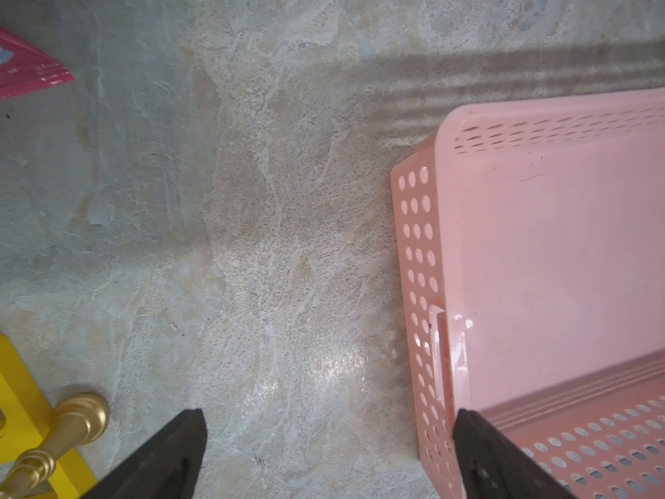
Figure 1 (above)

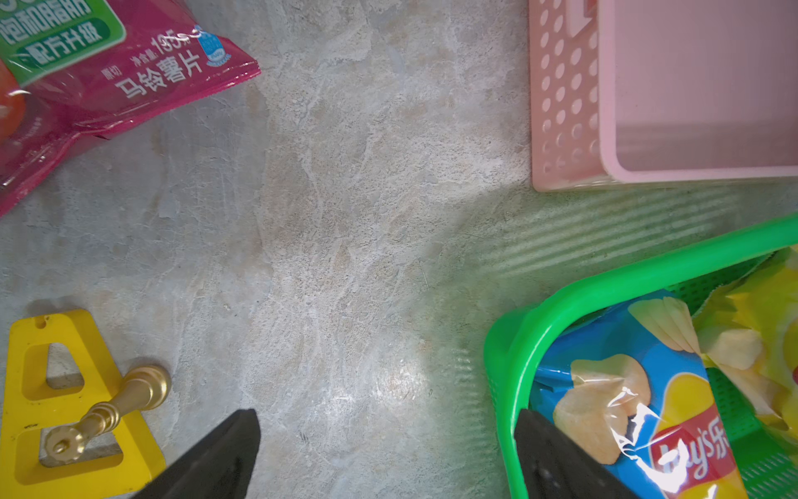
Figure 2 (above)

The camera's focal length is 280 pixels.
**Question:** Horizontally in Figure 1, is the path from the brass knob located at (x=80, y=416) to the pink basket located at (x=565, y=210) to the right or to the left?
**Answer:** Right

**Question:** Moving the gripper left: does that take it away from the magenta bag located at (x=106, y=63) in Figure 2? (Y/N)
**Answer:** N

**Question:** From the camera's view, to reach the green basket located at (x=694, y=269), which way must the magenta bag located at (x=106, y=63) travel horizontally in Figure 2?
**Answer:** Right

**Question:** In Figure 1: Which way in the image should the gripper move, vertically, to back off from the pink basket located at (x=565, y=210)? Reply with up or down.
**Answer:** Down

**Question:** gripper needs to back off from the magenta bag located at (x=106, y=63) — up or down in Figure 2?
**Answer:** Down

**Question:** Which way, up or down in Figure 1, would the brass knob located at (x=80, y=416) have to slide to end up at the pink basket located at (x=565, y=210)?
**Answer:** Up

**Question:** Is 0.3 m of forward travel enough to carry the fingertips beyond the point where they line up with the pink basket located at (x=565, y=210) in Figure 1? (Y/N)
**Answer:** Y

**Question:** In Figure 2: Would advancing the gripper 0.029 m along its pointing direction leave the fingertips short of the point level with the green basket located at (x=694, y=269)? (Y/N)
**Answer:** Y

